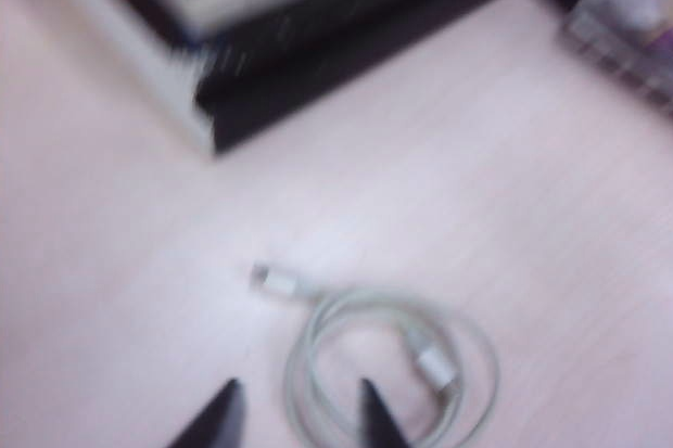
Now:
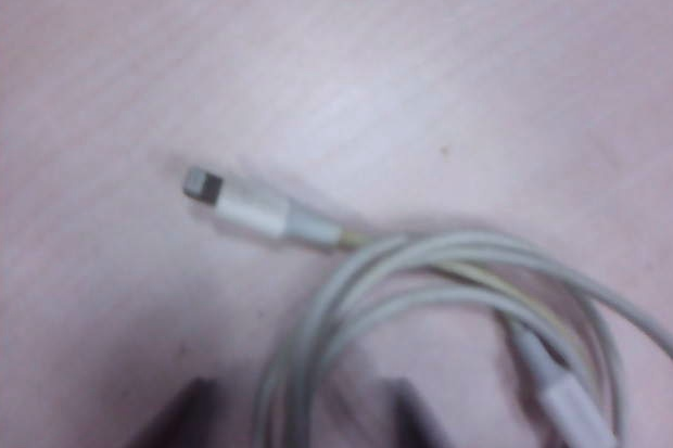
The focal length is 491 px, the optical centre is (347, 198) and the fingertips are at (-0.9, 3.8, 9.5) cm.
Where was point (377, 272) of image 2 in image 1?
[337, 304]
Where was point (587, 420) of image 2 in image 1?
[442, 361]
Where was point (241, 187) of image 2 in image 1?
[276, 270]
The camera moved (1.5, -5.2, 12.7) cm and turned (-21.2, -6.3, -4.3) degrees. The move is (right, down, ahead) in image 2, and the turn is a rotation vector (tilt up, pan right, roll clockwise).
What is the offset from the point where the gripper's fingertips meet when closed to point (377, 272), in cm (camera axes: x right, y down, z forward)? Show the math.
Match in image 1: (337, 304)
Lens distortion: small
Without the rotation = (337, 304) rotated by (21.2, 6.3, 4.3) degrees = (390, 121)
Shift in y = 121 - 272 = -151 px
Pixels from centre = 121 - 198 = -77 px
Depth = (focal length · move down - pixels from centre · move ahead) / shift = (491 · (-5.2) - (-77) · 12.7) / (-151) = (-2553.2 - (-977.9)) / (-151) = -1575.3 / (-151) = 10.4 cm
Right of the camera = (x - centre x) · depth / focal length = (377 - 347) · 10.4 / 491 = 0.6 cm
Down from the camera = (y - centre y) · depth / focal length = (272 - 198) · 10.4 / 491 = 1.6 cm
Offset = (right, down, depth) - fingertips = (0.6, 1.6, 10.4) - (-0.9, 3.8, 9.5) = (1.5, -2.2, 0.9) cm
Between the fingers? no
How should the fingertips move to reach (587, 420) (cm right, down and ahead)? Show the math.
Match in image 1: (442, 361)
Lens distortion: small
Without the rotation = (442, 361) rotated by (21.2, 6.3, 4.3) degrees = (488, 184)
Shift in y = 184 - 420 = -236 px
Pixels from centre = 184 - 198 = -14 px
Depth = (focal length · move down - pixels from centre · move ahead) / shift = (491 · (-5.2) - (-14) · 12.7) / (-236) = (-2553.2 - (-177.8)) / (-236) = -2375.4 / (-236) = 10.1 cm
Right of the camera = (x - centre x) · depth / focal length = (587 - 347) · 10.1 / 491 = 4.9 cm
Down from the camera = (y - centre y) · depth / focal length = (420 - 198) · 10.1 / 491 = 4.6 cm
Offset = (right, down, depth) - fingertips = (4.9, 4.6, 10.1) - (-0.9, 3.8, 9.5) = (5.8, 0.8, 0.6) cm
Between the fingers? no
